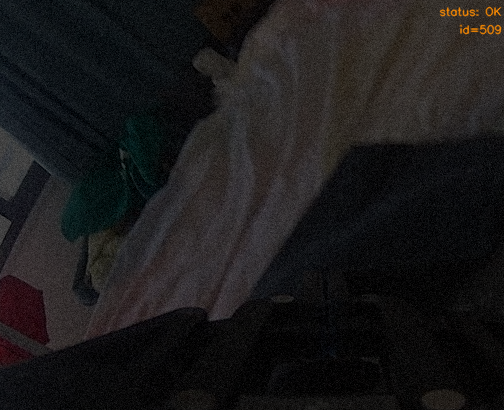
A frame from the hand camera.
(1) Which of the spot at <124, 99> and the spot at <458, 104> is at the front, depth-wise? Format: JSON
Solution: {"answer": "spot at <458, 104>"}
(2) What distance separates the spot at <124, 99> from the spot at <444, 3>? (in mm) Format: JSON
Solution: {"answer_mm": 1500}
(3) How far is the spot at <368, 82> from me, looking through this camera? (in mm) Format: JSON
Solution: {"answer_mm": 401}
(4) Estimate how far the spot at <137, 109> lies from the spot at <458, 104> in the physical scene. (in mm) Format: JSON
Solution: {"answer_mm": 1559}
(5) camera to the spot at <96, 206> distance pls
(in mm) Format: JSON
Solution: {"answer_mm": 1463}
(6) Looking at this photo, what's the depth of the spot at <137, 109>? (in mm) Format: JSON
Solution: {"answer_mm": 1675}
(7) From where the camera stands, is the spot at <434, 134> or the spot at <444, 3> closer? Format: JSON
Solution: {"answer": "spot at <434, 134>"}
